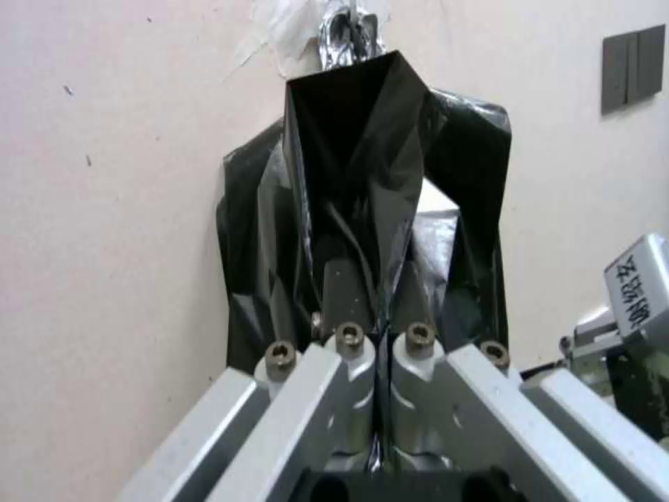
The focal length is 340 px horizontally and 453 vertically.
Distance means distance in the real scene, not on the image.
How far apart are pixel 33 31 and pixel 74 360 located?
19.2 centimetres

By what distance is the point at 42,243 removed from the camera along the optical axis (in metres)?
0.263

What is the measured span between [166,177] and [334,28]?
180 millimetres

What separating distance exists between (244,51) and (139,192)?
0.422ft

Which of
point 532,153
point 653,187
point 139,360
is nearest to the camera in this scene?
point 139,360

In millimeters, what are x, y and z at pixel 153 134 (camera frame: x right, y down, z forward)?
(-150, -75, 283)

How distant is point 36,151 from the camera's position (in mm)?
253

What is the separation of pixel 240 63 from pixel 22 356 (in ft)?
0.828

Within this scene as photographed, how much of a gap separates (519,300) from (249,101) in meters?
0.446

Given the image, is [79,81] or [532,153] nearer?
[79,81]

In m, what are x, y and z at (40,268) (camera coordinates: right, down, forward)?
(-0.231, 0.008, 0.265)

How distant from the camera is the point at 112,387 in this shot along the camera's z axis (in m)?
0.301

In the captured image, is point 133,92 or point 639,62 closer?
point 133,92

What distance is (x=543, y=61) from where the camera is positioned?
45.4cm

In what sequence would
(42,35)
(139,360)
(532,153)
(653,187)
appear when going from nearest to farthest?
(42,35)
(139,360)
(532,153)
(653,187)

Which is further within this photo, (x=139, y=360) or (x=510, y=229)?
(x=510, y=229)

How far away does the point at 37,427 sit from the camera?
11.09 inches

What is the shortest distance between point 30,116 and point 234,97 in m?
0.149

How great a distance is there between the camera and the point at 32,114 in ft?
0.815

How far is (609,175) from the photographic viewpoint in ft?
1.857

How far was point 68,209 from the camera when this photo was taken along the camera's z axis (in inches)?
10.51

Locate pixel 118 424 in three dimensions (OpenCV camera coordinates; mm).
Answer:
(-196, 116, 308)

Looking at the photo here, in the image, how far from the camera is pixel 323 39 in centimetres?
31.1
